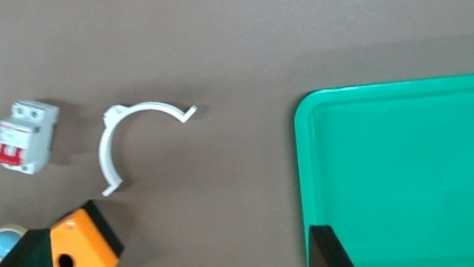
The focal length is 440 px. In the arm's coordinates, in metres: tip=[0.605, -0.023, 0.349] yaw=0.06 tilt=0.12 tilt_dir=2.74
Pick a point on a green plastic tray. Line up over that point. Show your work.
Green plastic tray: pixel (436, 178)
Going straight down, the gripper lands at: (228, 105)
Gap right in the picture ~ 0.240 m
Gap up in the picture ~ -0.085 m
Picture right, in the arm's axes = (cos(yaw), sin(yaw)) = (cos(0.06), sin(0.06)) = (0.998, 0.060)
Picture up, in the arm's axes = (-sin(yaw), cos(yaw)) = (-0.060, 0.998)
Move = gap right * picture right + gap up * picture up = 0.240 * (0.998, 0.060) + (-0.085) * (-0.060, 0.998) = (0.245, -0.070) m
Target = tip + move = (0.605, -0.023) + (0.245, -0.070) = (0.850, -0.093) m
Distance to move = sqrt(0.245**2 + (-0.070)**2) = 0.255 m
Lined up already (within 0.02 m)? 0.255 >= 0.02, so no
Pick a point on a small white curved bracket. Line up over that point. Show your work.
Small white curved bracket: pixel (114, 113)
Going straight down, the gripper lands at: (228, 105)
Gap right in the picture ~ -0.136 m
Gap up in the picture ~ -0.007 m
Picture right, in the arm's axes = (cos(yaw), sin(yaw)) = (cos(0.06), sin(0.06)) = (0.998, 0.060)
Picture up, in the arm's axes = (-sin(yaw), cos(yaw)) = (-0.060, 0.998)
Move = gap right * picture right + gap up * picture up = -0.136 * (0.998, 0.060) + (-0.007) * (-0.060, 0.998) = (-0.135, -0.015) m
Target = tip + move = (0.605, -0.023) + (-0.135, -0.015) = (0.470, -0.038) m
Distance to move = sqrt((-0.135)**2 + (-0.015)**2) = 0.136 m
Lined up already (within 0.02 m)? 0.136 >= 0.02, so no
